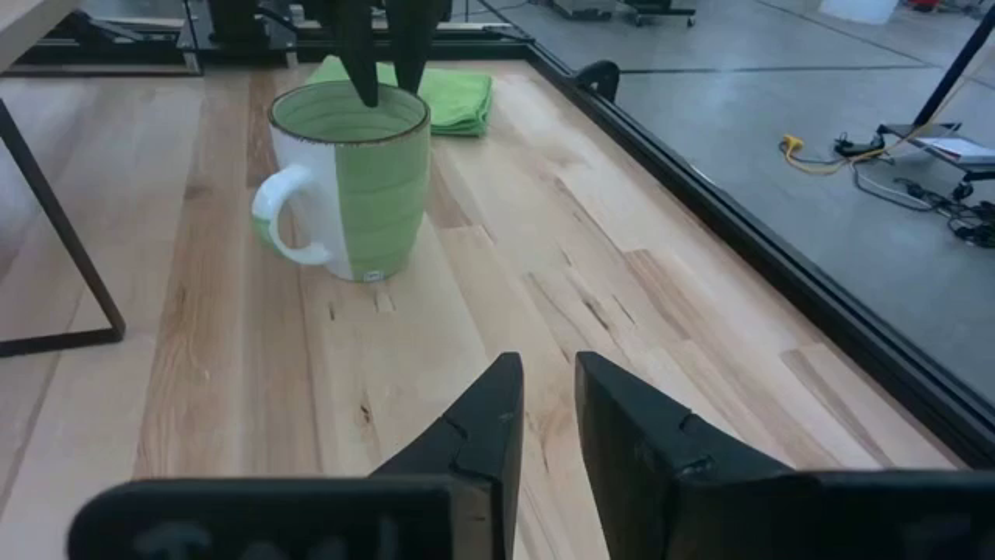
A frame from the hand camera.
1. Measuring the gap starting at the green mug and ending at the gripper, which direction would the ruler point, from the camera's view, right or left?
Right
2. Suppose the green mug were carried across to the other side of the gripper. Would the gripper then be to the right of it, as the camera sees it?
No
